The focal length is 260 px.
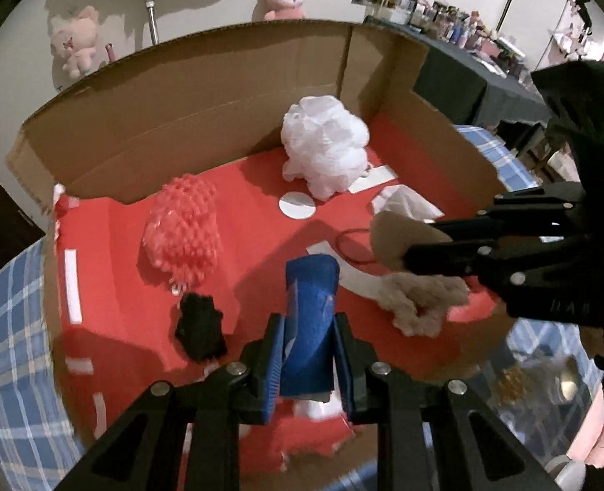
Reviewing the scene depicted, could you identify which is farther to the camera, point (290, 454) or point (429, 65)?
point (429, 65)

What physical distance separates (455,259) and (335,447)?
12.8 centimetres

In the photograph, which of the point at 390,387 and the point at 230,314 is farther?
the point at 230,314

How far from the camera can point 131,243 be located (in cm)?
18.7

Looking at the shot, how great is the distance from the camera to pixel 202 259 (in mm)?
161

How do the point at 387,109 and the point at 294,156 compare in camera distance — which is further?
the point at 387,109

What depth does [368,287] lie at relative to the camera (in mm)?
190

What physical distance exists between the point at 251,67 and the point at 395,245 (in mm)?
172

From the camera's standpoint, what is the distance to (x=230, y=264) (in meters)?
0.190

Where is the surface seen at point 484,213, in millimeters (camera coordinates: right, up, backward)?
(114, 21, -129)

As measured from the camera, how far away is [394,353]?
166mm

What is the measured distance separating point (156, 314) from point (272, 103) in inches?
7.97

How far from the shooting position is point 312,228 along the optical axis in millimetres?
213

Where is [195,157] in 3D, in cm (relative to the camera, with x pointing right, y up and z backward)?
(-9.9, 8.3, -21.3)

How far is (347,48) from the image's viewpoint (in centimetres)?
18.1

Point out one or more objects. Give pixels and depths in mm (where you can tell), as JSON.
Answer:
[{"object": "thin red hair band", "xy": [356, 246]}, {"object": "open cardboard box", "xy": [206, 105], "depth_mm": 175}, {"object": "white bath pouf", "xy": [327, 146], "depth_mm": 182}, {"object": "pink mesh sponge", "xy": [181, 230]}]

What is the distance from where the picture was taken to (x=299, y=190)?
0.232 meters

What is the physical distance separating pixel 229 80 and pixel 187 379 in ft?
0.736
